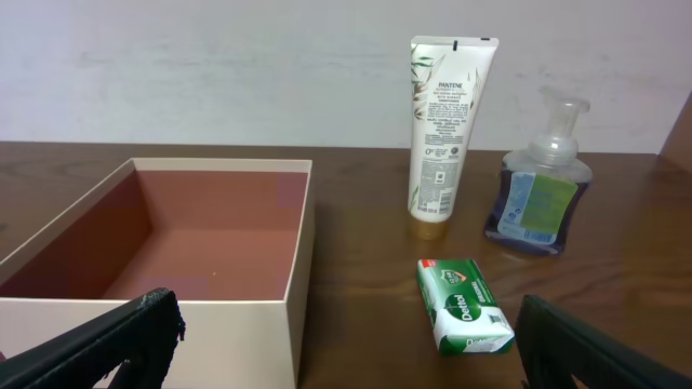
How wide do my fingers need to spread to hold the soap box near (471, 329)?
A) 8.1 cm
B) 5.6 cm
B
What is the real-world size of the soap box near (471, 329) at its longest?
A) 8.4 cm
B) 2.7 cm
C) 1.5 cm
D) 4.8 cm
A
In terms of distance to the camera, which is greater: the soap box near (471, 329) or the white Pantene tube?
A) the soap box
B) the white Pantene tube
B
